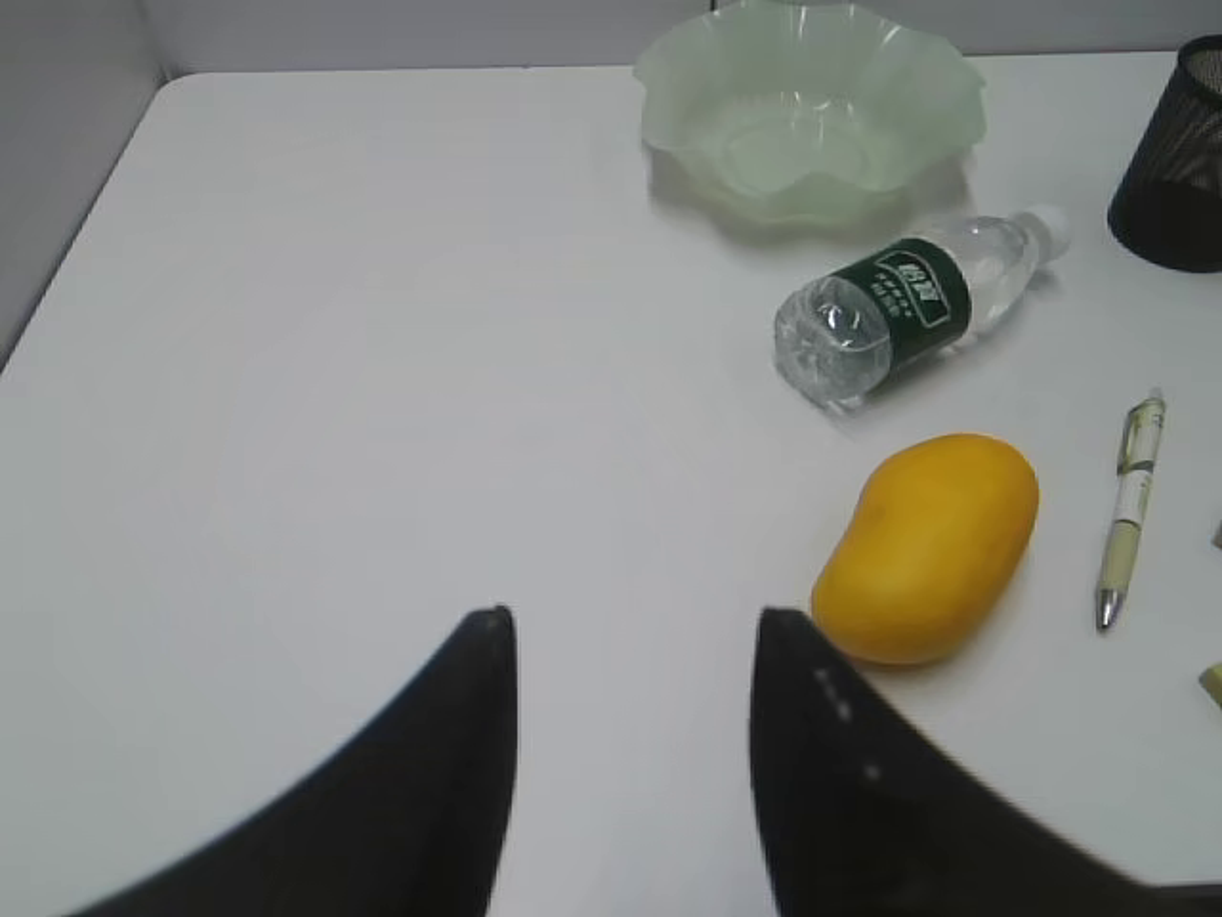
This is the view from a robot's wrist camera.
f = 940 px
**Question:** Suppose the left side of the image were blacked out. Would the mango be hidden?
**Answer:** no

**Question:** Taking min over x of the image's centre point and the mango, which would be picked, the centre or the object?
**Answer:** the centre

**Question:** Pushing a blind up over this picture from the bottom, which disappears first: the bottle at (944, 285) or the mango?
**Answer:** the mango

